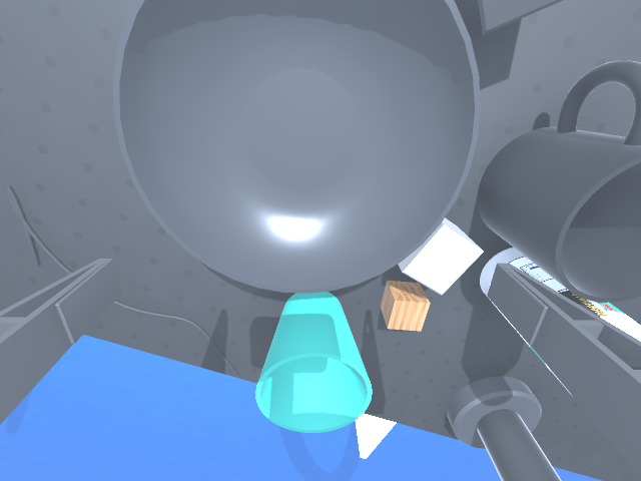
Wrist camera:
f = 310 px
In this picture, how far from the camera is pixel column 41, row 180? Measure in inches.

8.6

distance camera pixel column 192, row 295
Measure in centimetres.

26.4

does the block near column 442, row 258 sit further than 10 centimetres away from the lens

yes

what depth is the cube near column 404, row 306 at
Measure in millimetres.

241

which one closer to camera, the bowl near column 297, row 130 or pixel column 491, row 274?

bowl near column 297, row 130

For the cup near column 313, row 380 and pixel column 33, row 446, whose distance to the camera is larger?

pixel column 33, row 446

